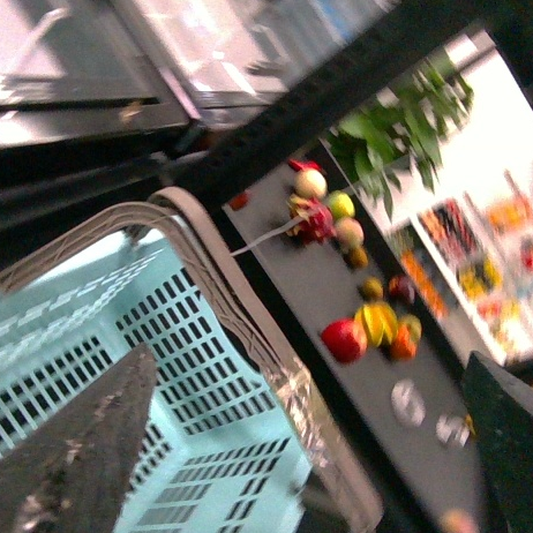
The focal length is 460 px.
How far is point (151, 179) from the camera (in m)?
0.693
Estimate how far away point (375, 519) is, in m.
0.301
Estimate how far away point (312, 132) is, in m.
0.660
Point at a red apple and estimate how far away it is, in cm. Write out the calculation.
Position in the image: (345, 337)
Endpoints: (335, 322), (359, 358)
Size in pixels = sqrt((359 - 335)**2 + (358 - 322)**2) = 43 px
Physical size ~ 9.3 cm
Depth = focal length * physical size / size in pixels = 460 * 9.3 / 43 = 99.5 cm
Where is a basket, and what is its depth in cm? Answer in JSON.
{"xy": [240, 428], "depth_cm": 55.4}
